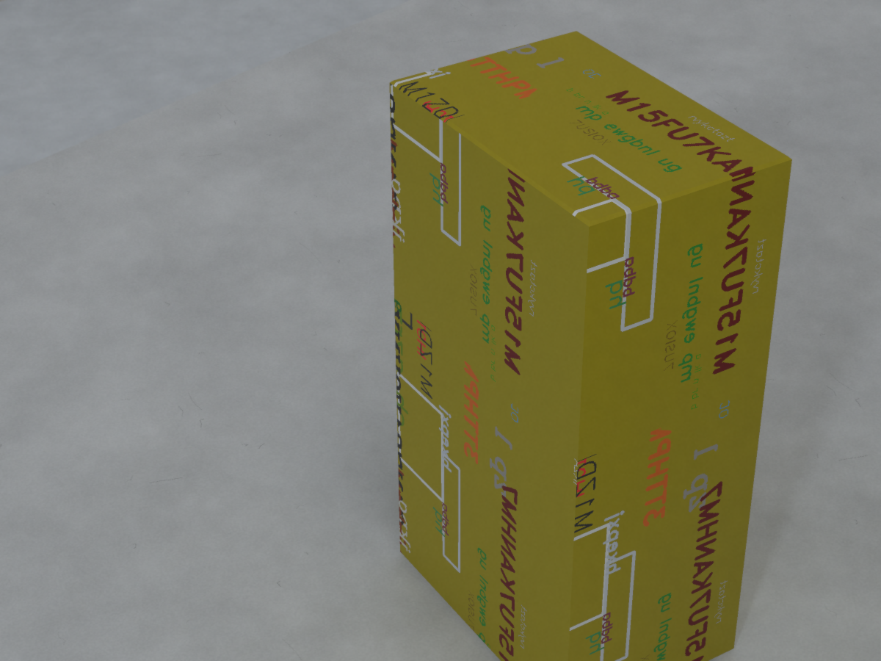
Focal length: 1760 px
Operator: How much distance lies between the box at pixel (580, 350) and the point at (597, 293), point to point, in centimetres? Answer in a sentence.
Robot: The estimated distance from the point at (597, 293) to the box at pixel (580, 350) is 1.6 centimeters.
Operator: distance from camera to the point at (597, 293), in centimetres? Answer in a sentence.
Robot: The point at (597, 293) lies at roughly 41.9 centimeters from the camera.
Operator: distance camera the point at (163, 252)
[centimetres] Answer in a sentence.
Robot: Relative to the camera, the point at (163, 252) sits at a depth of 71.9 centimeters.
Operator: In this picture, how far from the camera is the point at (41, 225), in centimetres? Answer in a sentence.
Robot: By my estimate, the point at (41, 225) is 73.8 centimeters from the camera.
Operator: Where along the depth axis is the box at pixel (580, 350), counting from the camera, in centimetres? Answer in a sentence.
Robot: Relative to the camera, the box at pixel (580, 350) sits at a depth of 42.7 centimeters.
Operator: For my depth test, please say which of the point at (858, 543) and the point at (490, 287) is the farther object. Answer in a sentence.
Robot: When the point at (858, 543) and the point at (490, 287) are compared by camera distance, the farther is the point at (858, 543).
